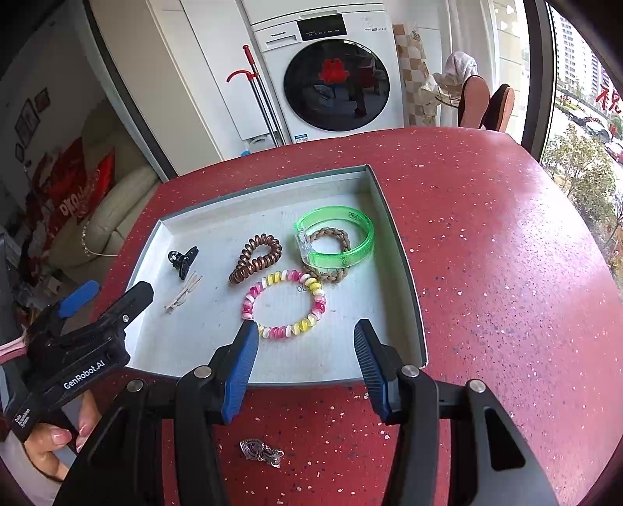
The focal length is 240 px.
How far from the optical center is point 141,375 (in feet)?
0.635

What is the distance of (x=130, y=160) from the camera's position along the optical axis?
0.995 m

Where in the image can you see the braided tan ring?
(334,276)

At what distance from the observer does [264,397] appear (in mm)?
165

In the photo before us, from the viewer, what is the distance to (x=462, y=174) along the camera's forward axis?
0.251m

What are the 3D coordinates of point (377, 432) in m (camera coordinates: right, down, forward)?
(0.050, 0.114, 0.130)

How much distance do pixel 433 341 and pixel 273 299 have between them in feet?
0.452

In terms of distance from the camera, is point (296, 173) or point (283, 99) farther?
point (283, 99)

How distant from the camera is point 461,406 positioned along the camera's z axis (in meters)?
0.059

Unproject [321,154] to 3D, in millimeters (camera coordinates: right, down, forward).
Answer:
(27, -175, 348)

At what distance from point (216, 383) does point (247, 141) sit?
1.378 m

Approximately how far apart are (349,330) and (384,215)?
4.20 inches

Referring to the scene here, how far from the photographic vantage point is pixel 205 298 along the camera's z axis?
0.230 meters

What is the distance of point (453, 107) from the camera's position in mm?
622

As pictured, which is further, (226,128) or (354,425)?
(226,128)

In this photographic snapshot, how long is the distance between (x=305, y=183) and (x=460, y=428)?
262 mm

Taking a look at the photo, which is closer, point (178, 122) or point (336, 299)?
point (336, 299)

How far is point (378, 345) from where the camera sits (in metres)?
0.093

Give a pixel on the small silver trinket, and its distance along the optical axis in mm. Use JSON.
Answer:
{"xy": [261, 451], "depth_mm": 133}
